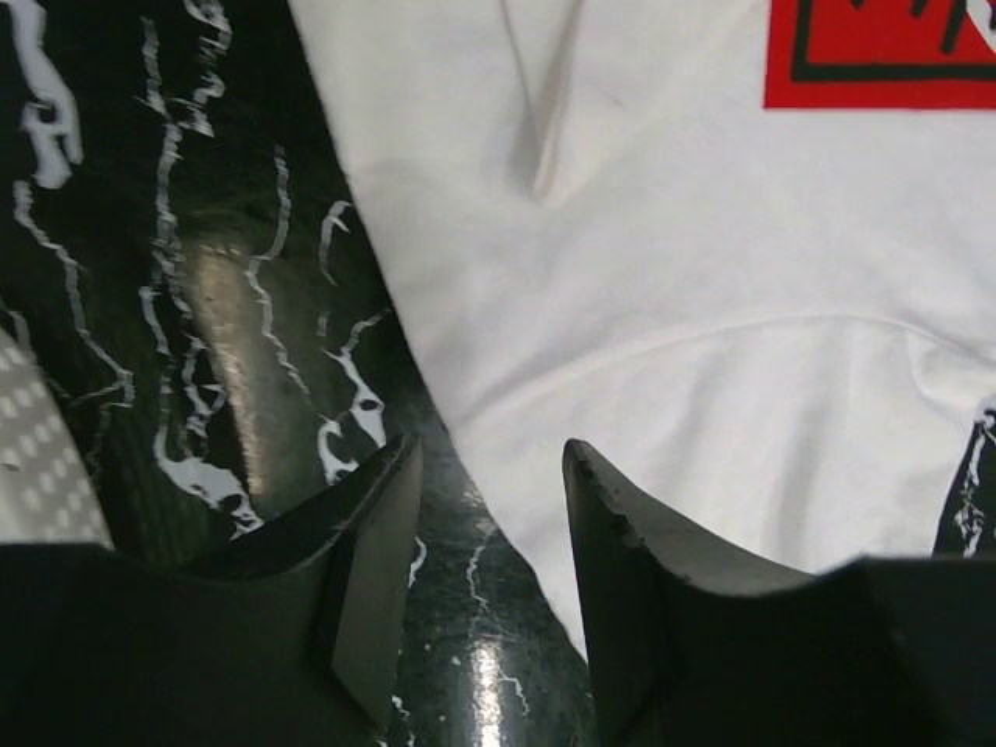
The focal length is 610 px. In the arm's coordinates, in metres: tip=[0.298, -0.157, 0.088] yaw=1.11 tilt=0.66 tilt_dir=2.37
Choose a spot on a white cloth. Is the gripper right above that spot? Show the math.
White cloth: at (662, 271)
Where the gripper would land: (446, 383)
Gap right in the picture ≈ 0.082 m
Gap up in the picture ≈ 0.040 m
Picture right, in the arm's axes = (cos(yaw), sin(yaw)) = (cos(1.11), sin(1.11)) = (0.445, 0.896)
Picture up, in the arm's axes = (-sin(yaw), cos(yaw)) = (-0.896, 0.445)
Move = gap right * picture right + gap up * picture up = 0.082 * (0.445, 0.896) + 0.040 * (-0.896, 0.445) = (0.001, 0.091) m
New position = tip + move = (0.298, -0.157) + (0.001, 0.091) = (0.299, -0.066) m
Length of the move = sqrt(0.001^2 + 0.091^2) = 0.091 m
Lined up (within 0.02 m)? 0.091 >= 0.02, so no
